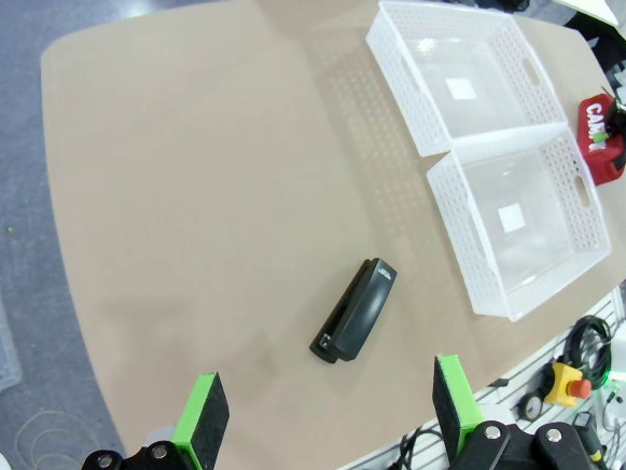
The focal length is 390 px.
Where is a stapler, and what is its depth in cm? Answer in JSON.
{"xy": [356, 310], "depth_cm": 37.8}
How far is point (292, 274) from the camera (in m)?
0.41
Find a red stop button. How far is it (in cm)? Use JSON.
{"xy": [567, 383], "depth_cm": 59.9}
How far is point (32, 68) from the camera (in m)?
1.20
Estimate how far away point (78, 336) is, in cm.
111.2
